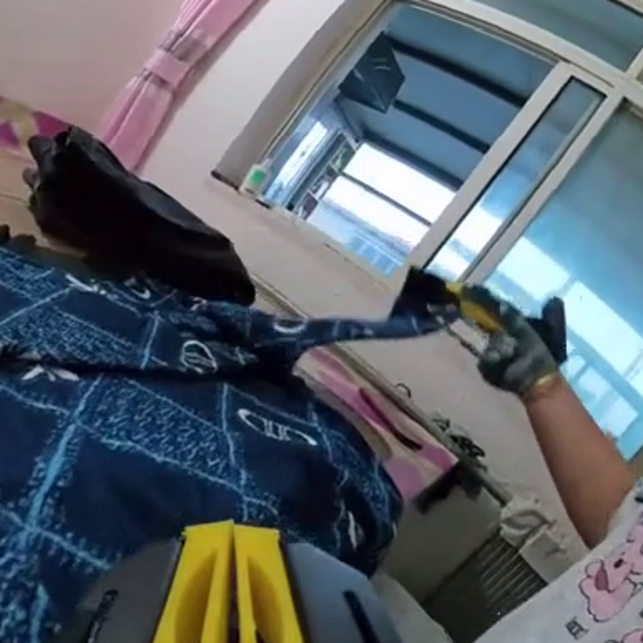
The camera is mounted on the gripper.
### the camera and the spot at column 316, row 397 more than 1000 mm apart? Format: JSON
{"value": false}

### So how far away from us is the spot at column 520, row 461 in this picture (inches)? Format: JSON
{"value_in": 51.6}

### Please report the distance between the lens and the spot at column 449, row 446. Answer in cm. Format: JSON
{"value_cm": 127.2}

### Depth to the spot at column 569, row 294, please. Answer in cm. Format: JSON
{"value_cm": 160.6}

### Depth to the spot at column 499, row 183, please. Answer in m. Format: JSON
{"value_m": 1.724}

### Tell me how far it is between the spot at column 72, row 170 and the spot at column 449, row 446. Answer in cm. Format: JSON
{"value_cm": 110.4}

